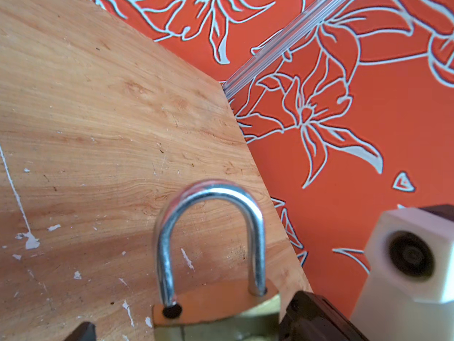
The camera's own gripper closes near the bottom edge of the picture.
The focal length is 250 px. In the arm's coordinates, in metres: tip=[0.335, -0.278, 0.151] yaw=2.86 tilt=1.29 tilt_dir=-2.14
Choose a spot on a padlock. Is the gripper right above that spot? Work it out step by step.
Padlock: at (214, 330)
Where the gripper would land: (190, 335)
Gap right in the picture ~ -0.001 m
Gap up in the picture ~ 0.000 m
Picture right, in the arm's axes = (cos(yaw), sin(yaw)) = (cos(2.86), sin(2.86)) = (-0.961, 0.278)
Picture up, in the arm's axes = (-sin(yaw), cos(yaw)) = (-0.278, -0.961)
Move = gap right * picture right + gap up * picture up = -0.001 * (-0.961, 0.278) + 0.000 * (-0.278, -0.961) = (0.001, 0.000) m
Goal = tip + move = (0.335, -0.278) + (0.001, 0.000) = (0.336, -0.278) m
Distance to move = sqrt(0.001**2 + 0.000**2) = 0.001 m
Lined up (within 0.02 m)? 0.001 < 0.02, so yes
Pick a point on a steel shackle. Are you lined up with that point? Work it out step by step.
Steel shackle: at (212, 188)
Where the gripper would land: (190, 335)
Gap right in the picture ~ -0.027 m, after correcting for the viewing angle (in raw pixels, the point is right of the landing spot)
Gap up in the picture ~ 0.030 m
Picture right, in the arm's axes = (cos(yaw), sin(yaw)) = (cos(2.86), sin(2.86)) = (-0.961, 0.278)
Picture up, in the arm's axes = (-sin(yaw), cos(yaw)) = (-0.278, -0.961)
Move = gap right * picture right + gap up * picture up = -0.027 * (-0.961, 0.278) + 0.030 * (-0.278, -0.961) = (0.018, -0.036) m
Goal = tip + move = (0.335, -0.278) + (0.018, -0.036) = (0.353, -0.314) m
Distance to move = sqrt(0.018**2 + (-0.036)**2) = 0.040 m
Lined up (within 0.02 m)? 0.040 >= 0.02, so no
